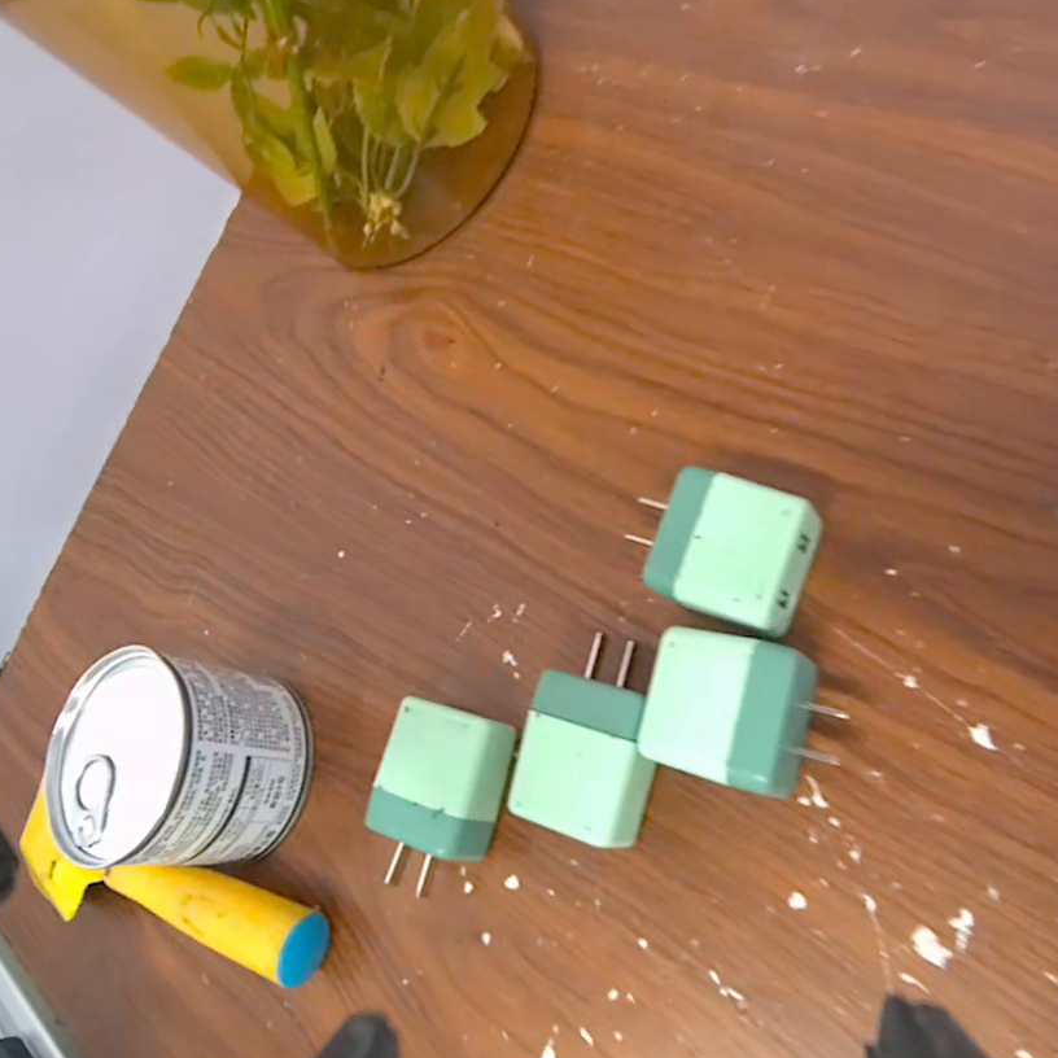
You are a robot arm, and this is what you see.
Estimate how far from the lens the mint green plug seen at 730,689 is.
Roughly 27.2 cm.
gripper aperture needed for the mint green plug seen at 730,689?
Maybe 5.1 cm.
